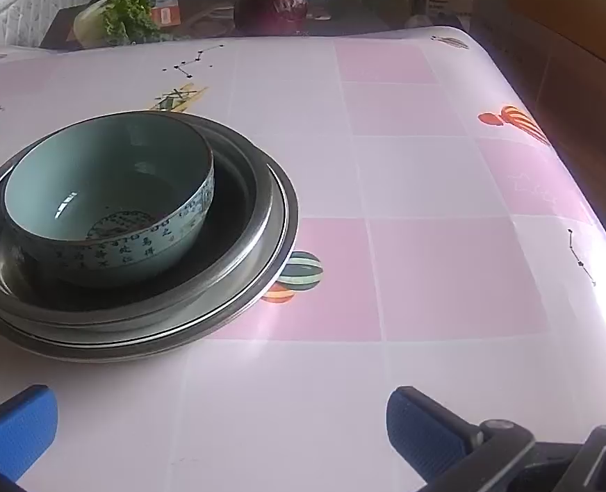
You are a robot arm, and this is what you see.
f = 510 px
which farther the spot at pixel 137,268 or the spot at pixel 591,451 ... The spot at pixel 137,268.
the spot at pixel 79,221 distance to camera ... 29.4cm.
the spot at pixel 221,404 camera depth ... 24.1cm.
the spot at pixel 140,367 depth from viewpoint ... 25.3cm.
